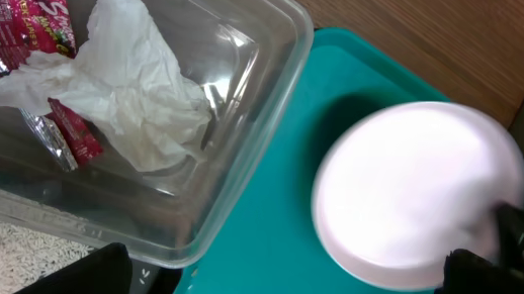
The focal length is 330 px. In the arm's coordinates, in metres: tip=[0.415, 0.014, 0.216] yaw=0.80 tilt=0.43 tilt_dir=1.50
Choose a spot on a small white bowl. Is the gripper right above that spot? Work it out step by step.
Small white bowl: at (422, 168)
Going straight down, the gripper lands at: (208, 140)
Offset right in the image ≈ 0.188 m
Offset up in the image ≈ -0.025 m
Image right, in the arm's axes = (cos(yaw), sin(yaw)) = (cos(0.80), sin(0.80)) = (0.697, 0.717)
Image up, in the arm's axes = (-sin(yaw), cos(yaw)) = (-0.717, 0.697)
Move = offset right × image right + offset up × image up = 0.188 × (0.697, 0.717) + (-0.025) × (-0.717, 0.697) = (0.149, 0.117) m
Goal = tip + move = (0.415, 0.014) + (0.149, 0.117) = (0.564, 0.131) m
Distance to move = √(0.149² + 0.117²) = 0.189 m
Lined up (within 0.02 m)? 0.189 ≥ 0.02, so no
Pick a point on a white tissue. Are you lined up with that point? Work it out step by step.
White tissue: at (122, 85)
Going straight down, the gripper lands at: (208, 140)
Offset right in the image ≈ -0.064 m
Offset up in the image ≈ 0.048 m
Image right, in the arm's axes = (cos(yaw), sin(yaw)) = (cos(0.80), sin(0.80)) = (0.697, 0.717)
Image up, in the arm's axes = (-sin(yaw), cos(yaw)) = (-0.717, 0.697)
Move = offset right × image right + offset up × image up = -0.064 × (0.697, 0.717) + 0.048 × (-0.717, 0.697) = (-0.079, -0.012) m
Goal = tip + move = (0.415, 0.014) + (-0.079, -0.012) = (0.336, 0.002) m
Distance to move = √((-0.079)² + (-0.012)²) = 0.080 m
Lined up (within 0.02 m)? 0.080 ≥ 0.02, so no
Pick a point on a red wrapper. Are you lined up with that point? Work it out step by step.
Red wrapper: at (17, 6)
Going straight down, the gripper lands at: (208, 140)
Offset right in the image ≈ -0.126 m
Offset up in the image ≈ 0.101 m
Image right, in the arm's axes = (cos(yaw), sin(yaw)) = (cos(0.80), sin(0.80)) = (0.697, 0.717)
Image up, in the arm's axes = (-sin(yaw), cos(yaw)) = (-0.717, 0.697)
Move = offset right × image right + offset up × image up = -0.126 × (0.697, 0.717) + 0.101 × (-0.717, 0.697) = (-0.160, -0.020) m
Goal = tip + move = (0.415, 0.014) + (-0.160, -0.020) = (0.255, -0.006) m
Distance to move = √((-0.160)² + (-0.020)²) = 0.161 m
Lined up (within 0.02 m)? 0.161 ≥ 0.02, so no
